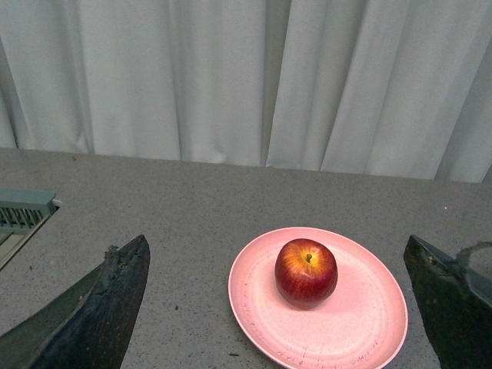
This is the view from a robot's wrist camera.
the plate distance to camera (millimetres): 372
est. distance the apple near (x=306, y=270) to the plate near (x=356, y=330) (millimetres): 100
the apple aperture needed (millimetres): 76
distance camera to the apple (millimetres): 361
